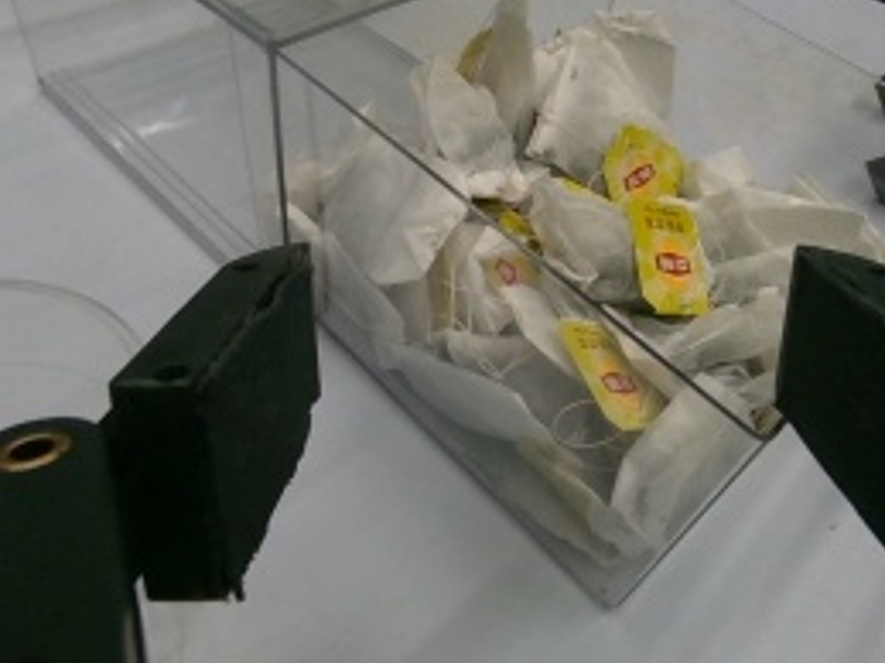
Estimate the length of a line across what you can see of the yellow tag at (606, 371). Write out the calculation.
Actual size ≈ 3.2 cm
Opposite edges: (566, 320), (646, 422)
Size in the image = √((646 − 566)² + (422 − 320)²) = 130 px
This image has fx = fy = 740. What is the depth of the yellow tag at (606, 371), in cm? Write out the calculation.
Distance from the camera = focal length × actual size ÷ size in the image = 740 × 3.2 ÷ 130 = 18.2 cm
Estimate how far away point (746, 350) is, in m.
0.191
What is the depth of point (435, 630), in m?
0.193
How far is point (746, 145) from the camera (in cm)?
26.5
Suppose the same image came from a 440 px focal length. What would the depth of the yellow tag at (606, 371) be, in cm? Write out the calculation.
Distance from the camera = focal length × actual size ÷ size in the image = 440 × 3.2 ÷ 130 = 10.8 cm
